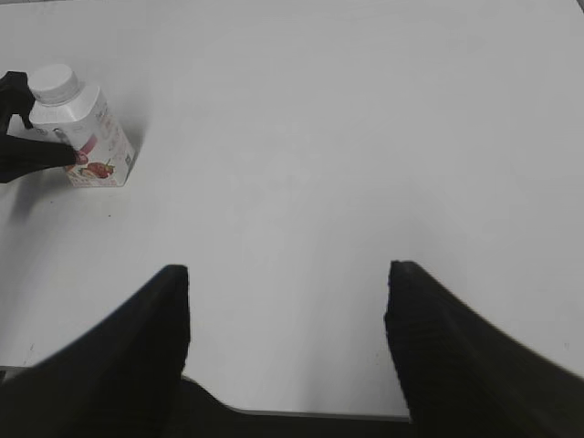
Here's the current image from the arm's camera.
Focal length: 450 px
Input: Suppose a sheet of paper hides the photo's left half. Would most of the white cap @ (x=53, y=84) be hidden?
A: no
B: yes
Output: B
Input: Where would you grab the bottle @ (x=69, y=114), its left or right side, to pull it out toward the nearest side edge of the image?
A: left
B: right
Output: A
